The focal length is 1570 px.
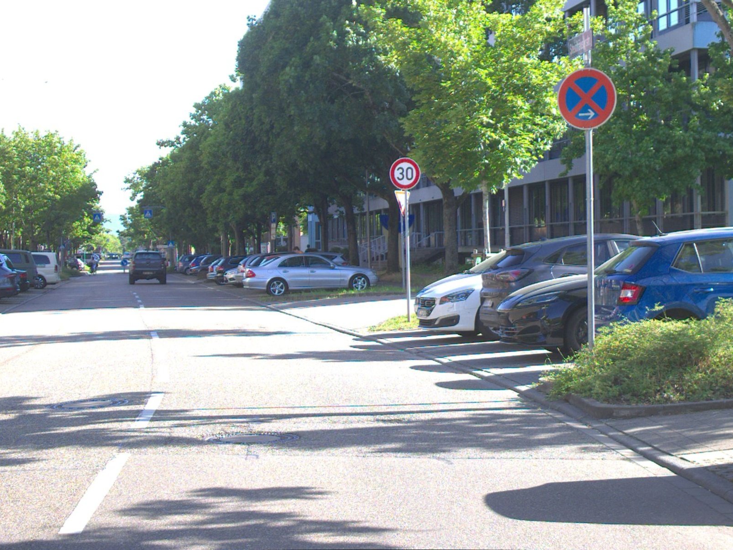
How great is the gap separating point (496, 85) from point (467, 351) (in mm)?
8985

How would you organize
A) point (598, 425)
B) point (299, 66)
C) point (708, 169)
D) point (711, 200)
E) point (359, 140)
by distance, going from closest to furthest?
1. point (598, 425)
2. point (708, 169)
3. point (299, 66)
4. point (711, 200)
5. point (359, 140)

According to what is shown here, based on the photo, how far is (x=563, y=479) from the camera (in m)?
10.4

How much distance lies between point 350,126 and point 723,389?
35.7 m

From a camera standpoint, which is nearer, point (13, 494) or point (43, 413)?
point (13, 494)

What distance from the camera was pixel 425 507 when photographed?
362 inches

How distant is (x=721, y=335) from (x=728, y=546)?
635 centimetres

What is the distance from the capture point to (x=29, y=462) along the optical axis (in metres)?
11.1

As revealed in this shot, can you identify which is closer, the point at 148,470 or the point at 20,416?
the point at 148,470

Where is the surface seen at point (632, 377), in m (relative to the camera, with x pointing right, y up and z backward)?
(2.43, -0.93, -14.27)

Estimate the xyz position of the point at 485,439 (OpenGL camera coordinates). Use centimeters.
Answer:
(95, -130, -1250)

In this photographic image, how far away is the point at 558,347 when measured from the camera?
1913cm

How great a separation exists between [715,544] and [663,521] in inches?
27.7

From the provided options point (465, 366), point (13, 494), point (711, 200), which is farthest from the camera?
point (711, 200)

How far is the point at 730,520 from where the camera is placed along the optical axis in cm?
890

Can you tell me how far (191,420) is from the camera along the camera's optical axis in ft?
45.0

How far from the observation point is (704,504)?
30.8 ft

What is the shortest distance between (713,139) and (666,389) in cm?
3332

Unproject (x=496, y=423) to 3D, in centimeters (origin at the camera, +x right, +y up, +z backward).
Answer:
(112, -127, -1347)

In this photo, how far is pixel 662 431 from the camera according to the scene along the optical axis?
1256 centimetres

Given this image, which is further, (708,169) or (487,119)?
(708,169)

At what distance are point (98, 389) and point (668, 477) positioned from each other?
8.04 metres

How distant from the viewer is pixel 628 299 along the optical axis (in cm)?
1686
